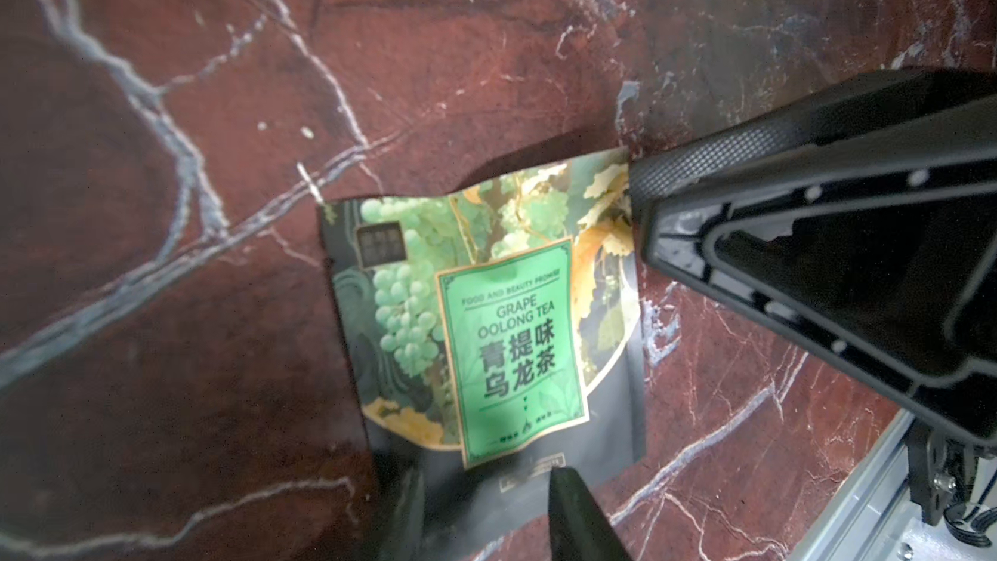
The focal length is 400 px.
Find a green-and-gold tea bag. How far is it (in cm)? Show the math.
Pixel: (489, 323)
Endpoints: (473, 185), (535, 516)
Size in pixels = √((535 - 473)² + (516 - 185)²) = 337 px
Real size ≈ 8.9 cm
Depth = focal length · real size / size in pixels = 400 · 8.9 / 337 = 10.6 cm
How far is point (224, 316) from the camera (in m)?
0.078
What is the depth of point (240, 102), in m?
0.077
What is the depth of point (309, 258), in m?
0.084
